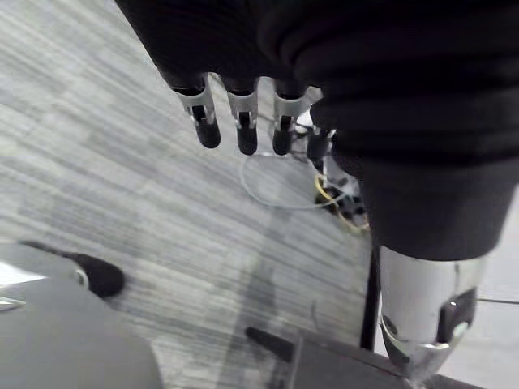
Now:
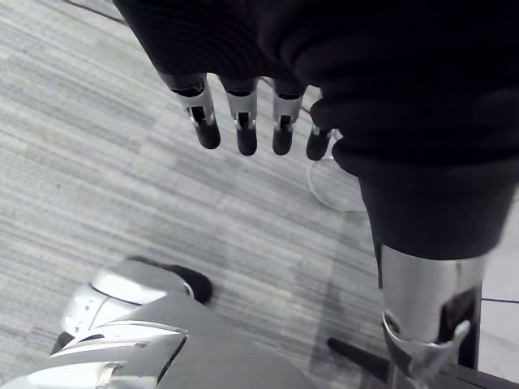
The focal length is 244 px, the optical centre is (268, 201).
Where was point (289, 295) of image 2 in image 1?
[210, 286]
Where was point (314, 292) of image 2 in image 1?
[236, 283]
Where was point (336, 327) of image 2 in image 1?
[255, 317]
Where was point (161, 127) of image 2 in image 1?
[73, 96]
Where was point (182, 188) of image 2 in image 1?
[94, 168]
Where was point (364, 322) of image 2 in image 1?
[284, 312]
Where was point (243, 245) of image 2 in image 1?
[165, 234]
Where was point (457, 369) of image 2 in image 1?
[345, 348]
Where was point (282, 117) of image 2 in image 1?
on the gripper
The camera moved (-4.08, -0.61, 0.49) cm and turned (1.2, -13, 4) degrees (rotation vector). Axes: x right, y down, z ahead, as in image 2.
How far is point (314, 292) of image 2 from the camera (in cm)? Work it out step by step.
In image 1: (236, 283)
Lens distortion: small
Corrected for the turn = (236, 283) rotated by (-1.2, 13, -4) degrees = (298, 289)
Shift in x = 298 - 314 = -16 px
Pixels from centre = 298 - 268 = 30 px
Depth = (focal length × move right - pixels from centre × move ahead) / shift = (244 × (-4.08) - 30 × 0.49) / (-16) = (-995.52 - 14.7) / (-16) = -1010.22 / (-16) = 63.1 cm
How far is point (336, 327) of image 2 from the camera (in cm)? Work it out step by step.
In image 1: (255, 317)
Lens distortion: small
Corrected for the turn = (255, 317) rotated by (-1.2, 13, -4) degrees = (320, 324)
Shift in x = 320 - 336 = -16 px
Pixels from centre = 320 - 268 = 52 px
Depth = (focal length × move right - pixels from centre × move ahead) / shift = (244 × (-4.08) - 52 × 0.49) / (-16) = (-995.52 - 25.48) / (-16) = -1021 / (-16) = 63.8 cm
